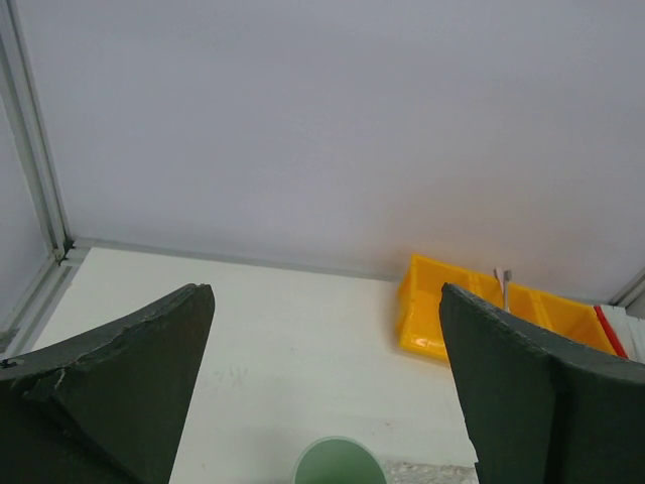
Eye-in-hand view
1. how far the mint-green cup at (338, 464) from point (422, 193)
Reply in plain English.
The segment joining the mint-green cup at (338, 464) and point (422, 193) has a length of 46.5 cm.
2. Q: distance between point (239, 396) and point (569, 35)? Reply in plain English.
The distance of point (239, 396) from point (569, 35) is about 67.5 cm.
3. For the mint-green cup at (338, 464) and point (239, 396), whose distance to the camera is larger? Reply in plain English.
As for the mint-green cup at (338, 464) and point (239, 396), the farther away is point (239, 396).
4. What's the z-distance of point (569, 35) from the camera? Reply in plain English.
The z-distance from the camera to point (569, 35) is 54.4 cm.
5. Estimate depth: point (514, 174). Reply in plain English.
From the lens, point (514, 174) is about 68.1 cm away.
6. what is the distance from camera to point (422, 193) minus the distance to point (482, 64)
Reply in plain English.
The additional distance from the camera to point (422, 193), beyond point (482, 64), is 13.2 cm.
